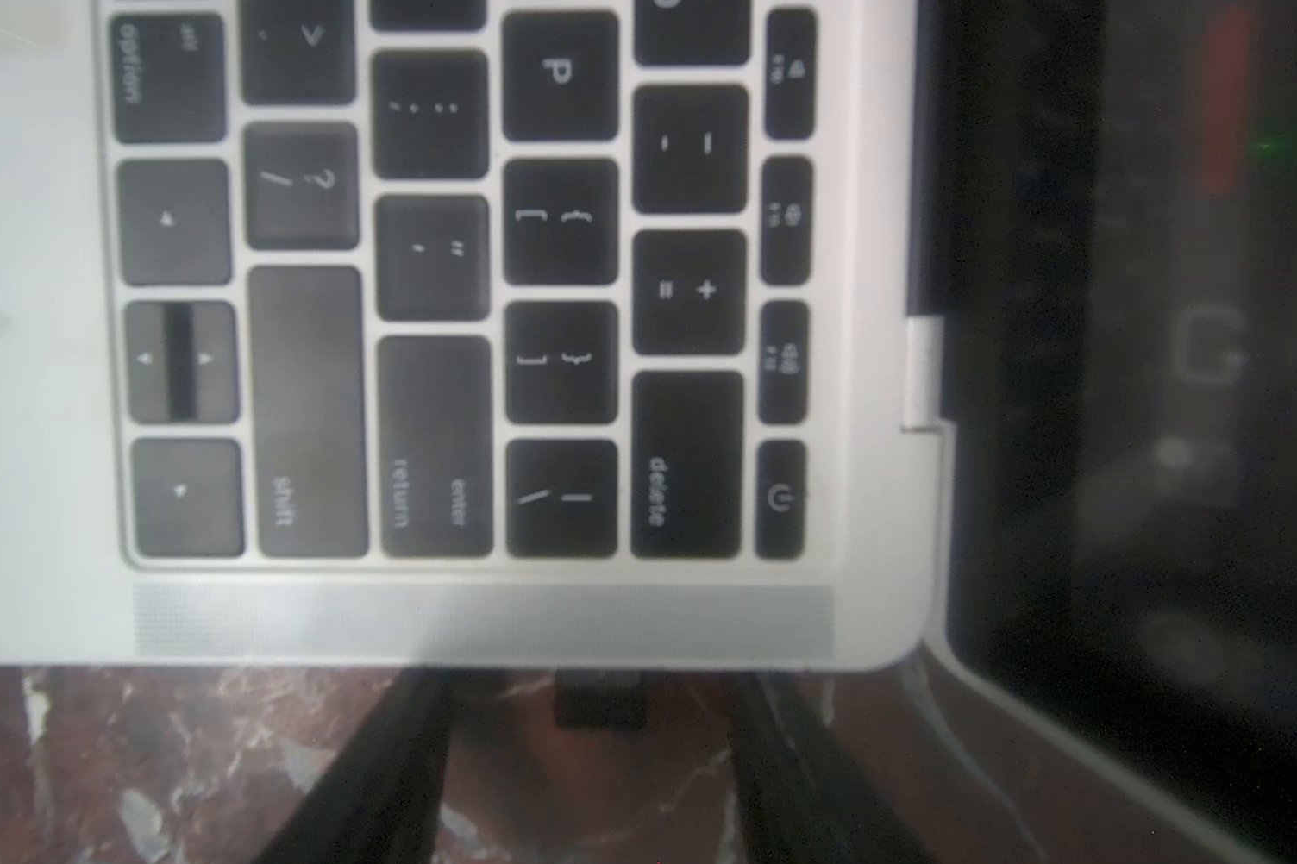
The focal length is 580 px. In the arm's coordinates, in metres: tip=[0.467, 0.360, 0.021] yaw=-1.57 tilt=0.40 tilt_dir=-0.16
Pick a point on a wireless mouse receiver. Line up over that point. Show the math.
Wireless mouse receiver: pixel (598, 698)
Going straight down, the gripper lands at: (592, 683)
Gap right in the picture: about 0.001 m
Gap up in the picture: about 0.001 m
Picture right, in the arm's axes = (cos(yaw), sin(yaw)) = (cos(-1.57), sin(-1.57)) = (0.001, -1.000)
Picture up, in the arm's axes = (-sin(yaw), cos(yaw)) = (1.000, 0.001)
Move = gap right * picture right + gap up * picture up = 0.001 * (0.001, -1.000) + 0.001 * (1.000, 0.001) = (0.001, -0.001) m
Target = tip + move = (0.467, 0.360) + (0.001, -0.001) = (0.468, 0.359) m
Distance to move = sqrt(0.001^2 + (-0.001)^2) = 0.001 m
Lined up already (within 0.02 m)? 0.001 < 0.02, so yes
